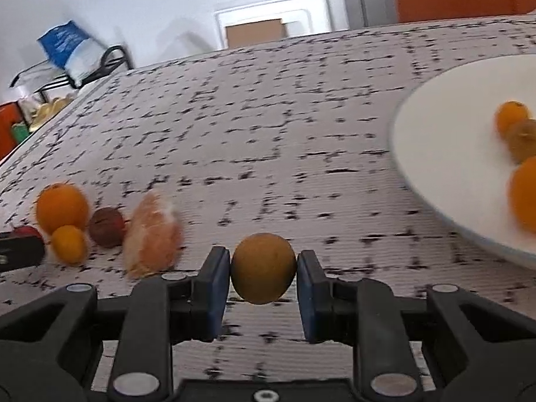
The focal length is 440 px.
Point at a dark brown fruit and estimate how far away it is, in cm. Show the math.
Location: (108, 225)
Opposite edges: (106, 207), (106, 248)
Size in the image = 248 - 207 = 41 px
Real size ≈ 2.6 cm
Depth = focal length · real size / size in the image = 440 · 2.6 / 41 = 27.9 cm
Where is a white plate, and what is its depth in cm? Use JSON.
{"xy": [448, 151], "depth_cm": 24.8}
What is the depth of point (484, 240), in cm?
15.7
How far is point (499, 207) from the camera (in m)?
0.210
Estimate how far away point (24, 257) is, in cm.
20.7
